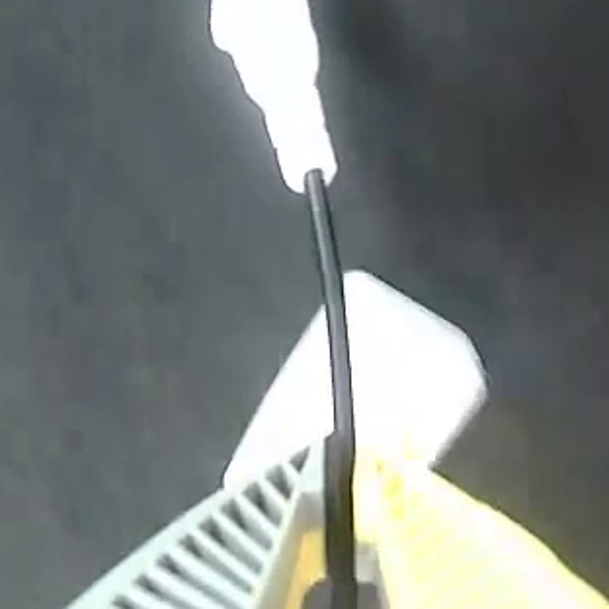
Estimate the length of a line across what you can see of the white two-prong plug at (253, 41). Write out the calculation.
Physical size: about 1.6 cm
Endpoints: (218, 46), (316, 34)
Apparent size = sqrt((316 - 218)^2 + (46 - 34)^2) = 99 px
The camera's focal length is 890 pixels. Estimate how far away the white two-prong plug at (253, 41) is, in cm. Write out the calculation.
Distance = focal length * physical size / apparent size = 890 * 1.6 / 99 = 14.4 cm
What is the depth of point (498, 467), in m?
0.190
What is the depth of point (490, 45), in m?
0.167
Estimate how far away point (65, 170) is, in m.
0.177
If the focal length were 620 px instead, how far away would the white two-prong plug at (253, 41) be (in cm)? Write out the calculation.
Distance = focal length * physical size / apparent size = 620 * 1.6 / 99 = 10.0 cm
